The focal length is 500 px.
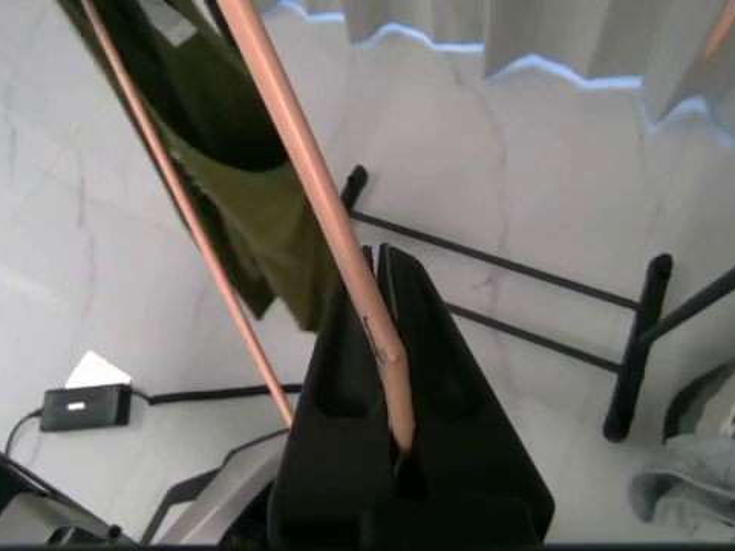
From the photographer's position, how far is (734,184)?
1.145m

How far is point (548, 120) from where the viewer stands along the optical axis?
1.274 meters

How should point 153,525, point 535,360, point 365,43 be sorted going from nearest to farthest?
point 153,525 < point 535,360 < point 365,43

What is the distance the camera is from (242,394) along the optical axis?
1.129 m

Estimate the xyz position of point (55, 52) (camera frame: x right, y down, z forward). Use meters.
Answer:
(-1.122, -0.802, 1.693)

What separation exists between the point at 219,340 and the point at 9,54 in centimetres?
148.2

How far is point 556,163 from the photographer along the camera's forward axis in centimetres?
122.8

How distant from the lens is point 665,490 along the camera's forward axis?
58.3cm

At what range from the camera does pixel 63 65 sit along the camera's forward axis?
1664mm

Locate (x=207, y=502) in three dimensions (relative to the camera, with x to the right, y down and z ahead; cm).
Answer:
(-25.8, 36.5, 77.6)

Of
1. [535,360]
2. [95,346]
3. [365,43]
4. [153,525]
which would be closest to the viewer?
[153,525]

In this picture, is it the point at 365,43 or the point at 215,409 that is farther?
the point at 365,43

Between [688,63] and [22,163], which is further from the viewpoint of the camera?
[22,163]

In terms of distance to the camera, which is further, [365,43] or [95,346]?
[365,43]

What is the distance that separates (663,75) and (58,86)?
180.7 centimetres

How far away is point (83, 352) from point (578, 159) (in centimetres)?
133.3

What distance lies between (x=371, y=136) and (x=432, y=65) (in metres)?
0.279

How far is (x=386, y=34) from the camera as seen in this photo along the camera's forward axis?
4.778ft

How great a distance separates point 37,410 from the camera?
1.184 meters

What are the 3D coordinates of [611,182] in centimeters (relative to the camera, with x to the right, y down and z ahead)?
(56.4, -21.6, 118.8)

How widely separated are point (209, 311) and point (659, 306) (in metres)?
1.009

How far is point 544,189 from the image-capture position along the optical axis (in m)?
1.207

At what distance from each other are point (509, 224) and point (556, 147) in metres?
0.240
